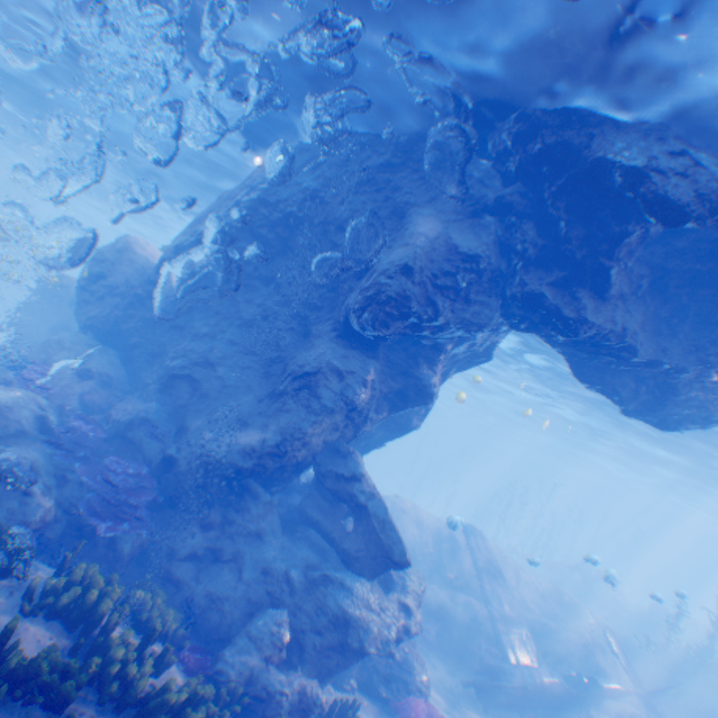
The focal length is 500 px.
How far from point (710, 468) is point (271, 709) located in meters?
33.5

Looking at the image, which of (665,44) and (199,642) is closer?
(665,44)

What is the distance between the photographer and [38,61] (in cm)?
1714

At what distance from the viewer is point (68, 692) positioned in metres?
6.33

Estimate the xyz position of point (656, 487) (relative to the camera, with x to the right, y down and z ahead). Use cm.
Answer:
(3139, 1351, 5439)

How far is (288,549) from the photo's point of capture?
11.6 meters

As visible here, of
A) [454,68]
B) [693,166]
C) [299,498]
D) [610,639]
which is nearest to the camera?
[693,166]

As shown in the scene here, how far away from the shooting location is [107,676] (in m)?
7.02

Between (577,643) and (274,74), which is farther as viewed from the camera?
(577,643)

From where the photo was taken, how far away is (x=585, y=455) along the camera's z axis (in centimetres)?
5584

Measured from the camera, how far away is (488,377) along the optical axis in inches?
1450

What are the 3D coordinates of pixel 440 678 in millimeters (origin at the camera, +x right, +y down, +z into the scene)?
(2780, 11008, 17593)

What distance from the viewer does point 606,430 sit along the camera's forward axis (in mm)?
36270

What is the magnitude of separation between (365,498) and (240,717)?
475cm

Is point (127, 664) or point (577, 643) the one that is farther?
point (577, 643)

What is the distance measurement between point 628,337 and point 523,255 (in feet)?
9.23

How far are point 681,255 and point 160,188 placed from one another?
81.5 feet

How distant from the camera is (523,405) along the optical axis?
42120mm

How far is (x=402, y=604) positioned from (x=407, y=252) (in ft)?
27.7

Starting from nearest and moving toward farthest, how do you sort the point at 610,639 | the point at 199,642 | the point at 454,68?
the point at 454,68 < the point at 199,642 < the point at 610,639

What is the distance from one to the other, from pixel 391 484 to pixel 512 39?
59922 mm

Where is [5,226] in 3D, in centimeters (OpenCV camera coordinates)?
(-2885, -1089, 3965)

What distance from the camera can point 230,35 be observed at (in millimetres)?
10899
